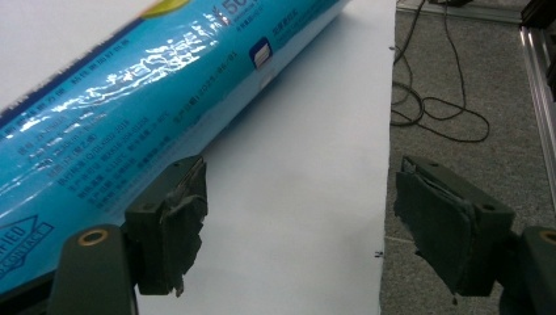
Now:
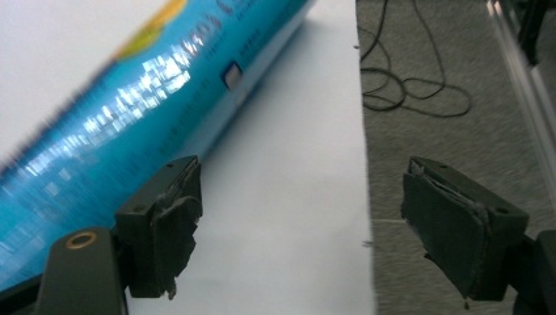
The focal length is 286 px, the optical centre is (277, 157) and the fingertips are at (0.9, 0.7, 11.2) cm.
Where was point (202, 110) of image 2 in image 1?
[225, 85]
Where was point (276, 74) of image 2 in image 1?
[304, 62]
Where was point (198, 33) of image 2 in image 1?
[232, 1]
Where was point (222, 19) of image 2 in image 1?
out of view
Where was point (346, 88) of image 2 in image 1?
[377, 88]
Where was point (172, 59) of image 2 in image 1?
[201, 24]
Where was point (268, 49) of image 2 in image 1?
[301, 33]
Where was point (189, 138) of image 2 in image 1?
[207, 113]
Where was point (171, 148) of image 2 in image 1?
[186, 121]
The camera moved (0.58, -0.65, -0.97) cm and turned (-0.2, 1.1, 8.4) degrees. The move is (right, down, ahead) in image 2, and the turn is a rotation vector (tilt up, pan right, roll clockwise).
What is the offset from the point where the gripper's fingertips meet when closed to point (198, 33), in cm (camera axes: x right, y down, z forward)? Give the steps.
Same point in image 1: (232, 1)
Lens distortion: small
Corrected for the turn = (232, 1) rotated by (0.2, -1.1, -8.4) degrees = (204, 8)
Disparity in y = 8 - 33 = -25 px
Pixels from centre = 8 - 157 = -149 px
Depth = (focal length × move down - pixels from centre × move ahead) / disparity = (286 × (-0.65) - (-149) × (-0.97)) / (-25) = (-185.9 - 144.53) / (-25) = -330.43 / (-25) = 13.2 cm
Right of the camera = (x - centre x) × depth / focal length = (198 - 277) × 13.2 / 286 = -3.6 cm
Down from the camera = (y - centre y) × depth / focal length = (33 - 157) × 13.2 / 286 = -5.7 cm
From the fingertips = (right, down, depth) - fingertips = (-3.6, -5.7, 13.2) - (0.9, 0.7, 11.2) = (-4.5, -6.4, 2.0) cm
Would closing now pinch that exact spot? no
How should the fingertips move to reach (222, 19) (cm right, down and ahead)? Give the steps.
Same point in image 1: out of view, so can't triangulate
Depth by eye ≈ 12.6 cm
Right of the camera = (x - centre x) × depth / focal length = (222 - 277) × 12.6 / 286 = -2.4 cm
Down from the camera = (y - centre y) × depth / focal length = (19 - 157) × 12.6 / 286 = -6.1 cm
From the fingertips = (right, down, depth) - fingertips = (-2.4, -6.1, 12.6) - (0.9, 0.7, 11.2) = (-3.3, -6.8, 1.4) cm
Would closing now pinch that exact spot? no
